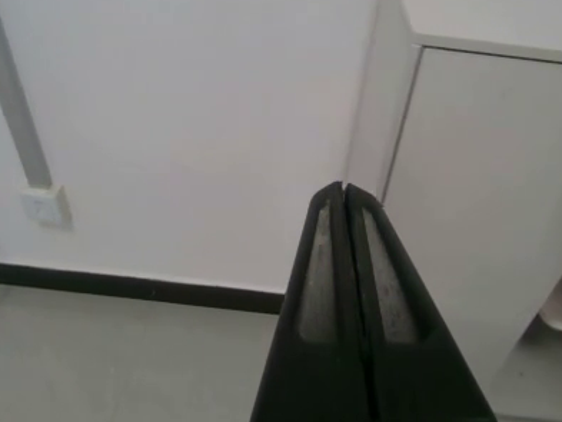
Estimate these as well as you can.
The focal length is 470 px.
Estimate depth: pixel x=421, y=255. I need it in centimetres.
Approx. 50.2 cm.
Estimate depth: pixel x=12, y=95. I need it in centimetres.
Approx. 72.4 cm.
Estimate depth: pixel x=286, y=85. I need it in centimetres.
Approx. 67.8 cm.
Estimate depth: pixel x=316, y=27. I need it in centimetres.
Approx. 62.4 cm.
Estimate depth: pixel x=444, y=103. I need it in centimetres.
Approx. 38.4 cm.
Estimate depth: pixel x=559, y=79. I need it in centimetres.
Approx. 36.6 cm.
